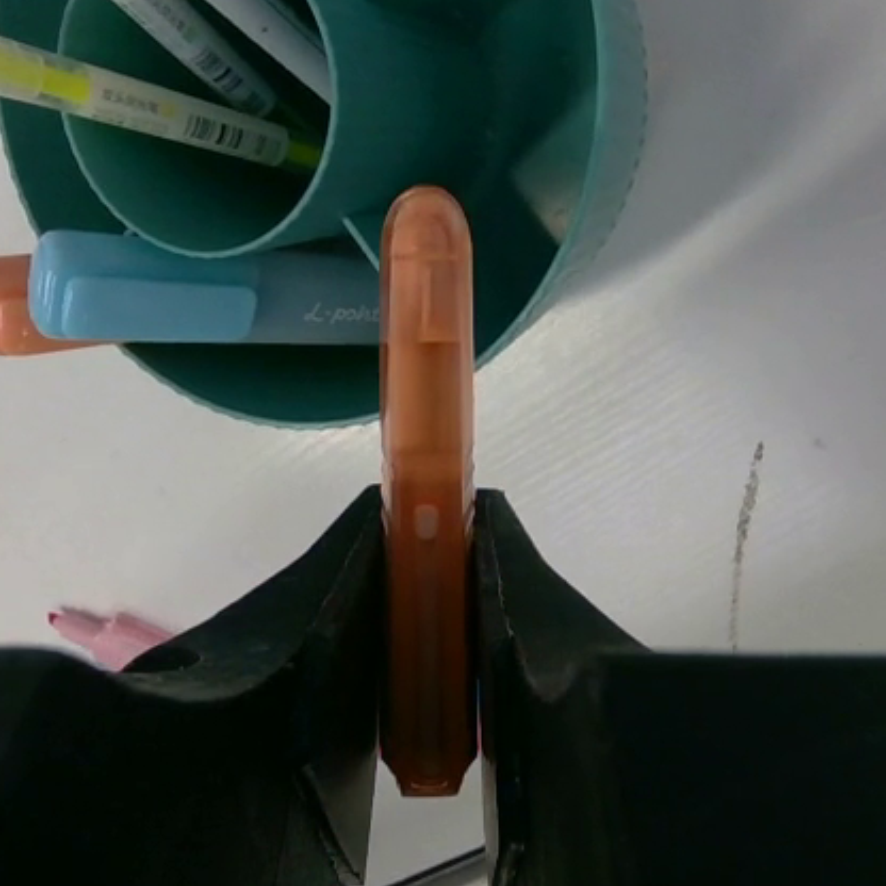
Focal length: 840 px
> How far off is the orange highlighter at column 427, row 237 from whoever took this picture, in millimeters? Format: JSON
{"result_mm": 117}
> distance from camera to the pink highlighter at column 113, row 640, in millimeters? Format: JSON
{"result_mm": 366}
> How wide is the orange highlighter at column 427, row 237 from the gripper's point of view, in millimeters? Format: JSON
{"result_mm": 12}
